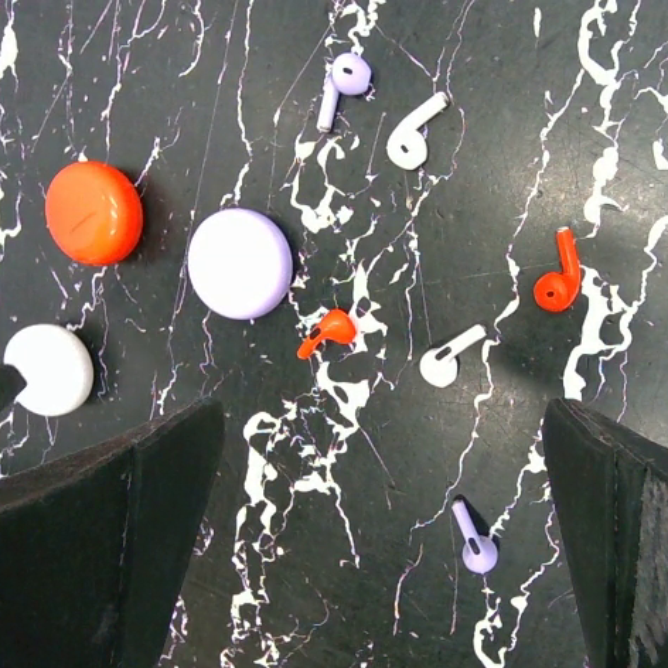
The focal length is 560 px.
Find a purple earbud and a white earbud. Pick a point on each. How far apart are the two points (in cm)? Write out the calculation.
Purple earbud: at (350, 71), depth ≈ 22.5 cm
White earbud: at (406, 145), depth ≈ 22.6 cm
Difference across the image ≈ 3.8 cm
Depth difference = 22.6 - 22.5 = 0.1 cm
Distance = sqrt(difference across the image^2 + depth difference^2) = sqrt(3.8^2 + 0.1^2) = 3.8 cm
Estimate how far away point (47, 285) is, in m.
0.301
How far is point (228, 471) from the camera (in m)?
0.288
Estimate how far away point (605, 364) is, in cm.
22.6
